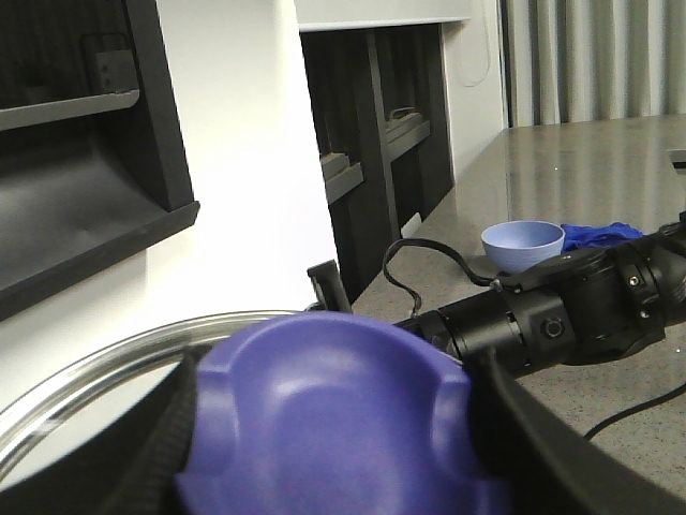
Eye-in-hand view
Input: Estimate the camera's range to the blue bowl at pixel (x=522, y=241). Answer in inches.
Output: That's 40.7 inches.
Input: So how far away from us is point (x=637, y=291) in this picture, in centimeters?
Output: I'd say 30.6 centimeters.
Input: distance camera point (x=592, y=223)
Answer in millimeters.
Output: Point (x=592, y=223) sits about 1216 millimeters away.
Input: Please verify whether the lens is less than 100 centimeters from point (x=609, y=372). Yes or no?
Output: Yes.
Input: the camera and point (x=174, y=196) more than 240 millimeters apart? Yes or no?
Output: Yes.
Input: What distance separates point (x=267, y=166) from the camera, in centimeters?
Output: About 73.7 centimeters.
